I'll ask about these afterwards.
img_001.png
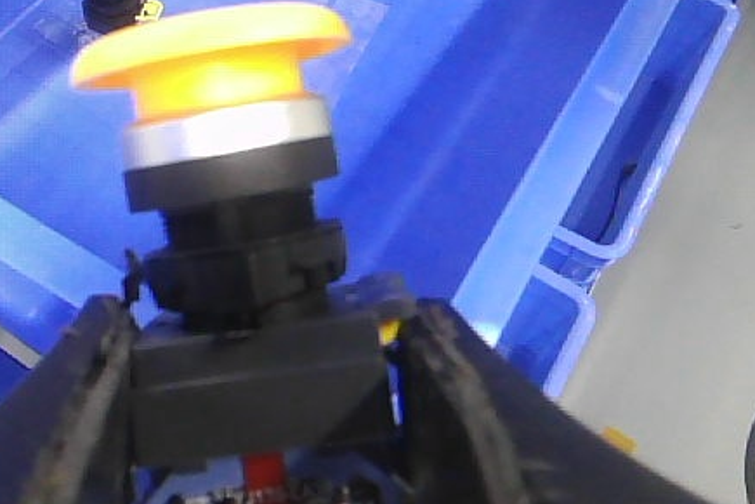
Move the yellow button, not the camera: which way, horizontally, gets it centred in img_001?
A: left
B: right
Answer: B
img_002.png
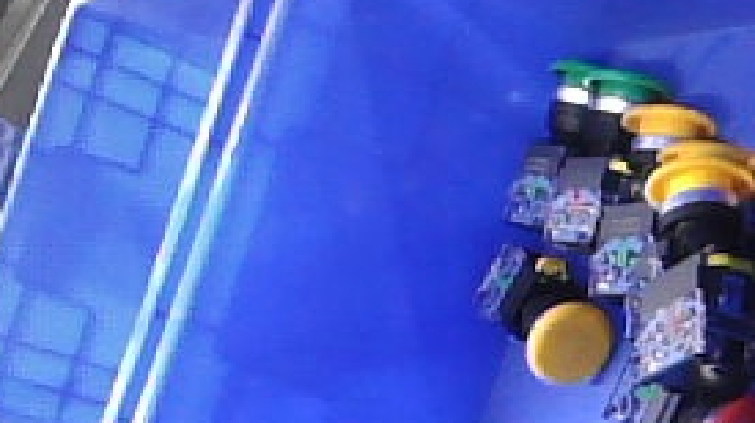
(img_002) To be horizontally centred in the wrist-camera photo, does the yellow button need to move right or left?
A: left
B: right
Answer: A
